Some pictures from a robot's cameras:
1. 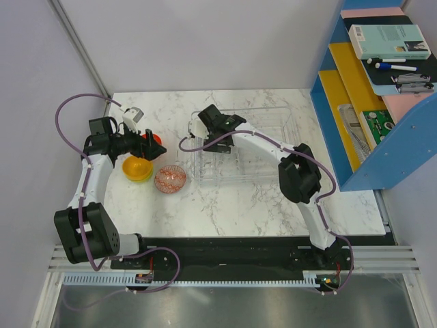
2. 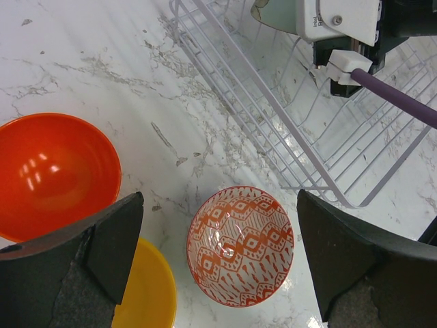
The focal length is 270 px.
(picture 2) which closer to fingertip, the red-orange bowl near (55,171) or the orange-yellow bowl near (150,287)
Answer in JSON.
{"estimate": "orange-yellow bowl"}
